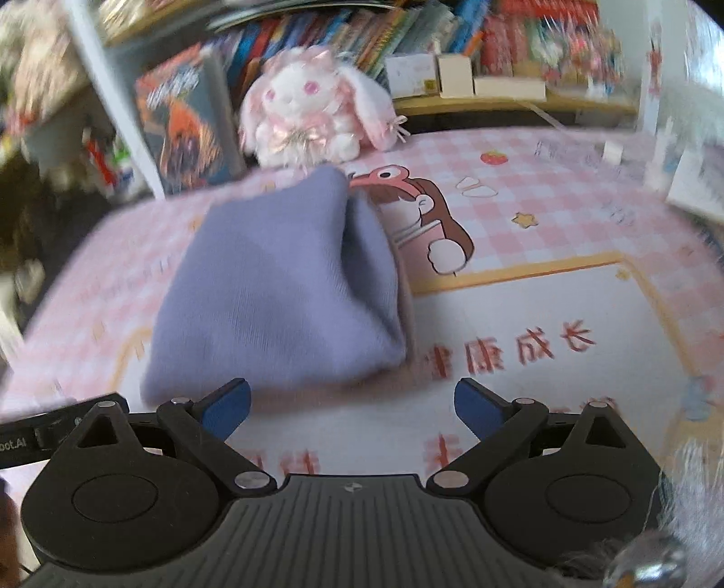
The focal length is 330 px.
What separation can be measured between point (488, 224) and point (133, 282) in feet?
1.38

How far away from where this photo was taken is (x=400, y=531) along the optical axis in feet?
0.14

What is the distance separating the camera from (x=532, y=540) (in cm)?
3.7

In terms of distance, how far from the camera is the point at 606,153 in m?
0.33

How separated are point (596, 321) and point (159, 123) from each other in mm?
629

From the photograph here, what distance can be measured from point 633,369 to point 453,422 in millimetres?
139

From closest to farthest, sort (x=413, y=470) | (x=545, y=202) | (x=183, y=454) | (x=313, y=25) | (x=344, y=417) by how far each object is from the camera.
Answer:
(x=183, y=454), (x=413, y=470), (x=344, y=417), (x=545, y=202), (x=313, y=25)

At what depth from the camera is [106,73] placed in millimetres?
352

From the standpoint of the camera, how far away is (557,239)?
0.26 meters

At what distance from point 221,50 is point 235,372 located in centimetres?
54.6

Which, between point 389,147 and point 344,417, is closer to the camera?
point 344,417

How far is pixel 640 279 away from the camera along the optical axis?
21.3 centimetres

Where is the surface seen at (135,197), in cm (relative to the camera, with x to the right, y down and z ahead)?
(-47.6, -23.2, 61.7)

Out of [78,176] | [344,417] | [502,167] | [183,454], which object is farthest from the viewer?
[78,176]

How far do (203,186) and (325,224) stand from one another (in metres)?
0.35

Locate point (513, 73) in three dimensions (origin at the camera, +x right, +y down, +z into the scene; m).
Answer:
(0.275, -0.383, 0.423)

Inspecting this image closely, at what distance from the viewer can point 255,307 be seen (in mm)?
214

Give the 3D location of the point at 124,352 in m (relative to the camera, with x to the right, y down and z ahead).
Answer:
(-0.233, 0.053, 0.290)

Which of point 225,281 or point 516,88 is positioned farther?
point 516,88

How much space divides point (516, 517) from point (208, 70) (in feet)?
1.82

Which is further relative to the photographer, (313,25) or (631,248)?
(313,25)

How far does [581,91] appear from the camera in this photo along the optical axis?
409 mm

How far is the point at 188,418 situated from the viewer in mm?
77
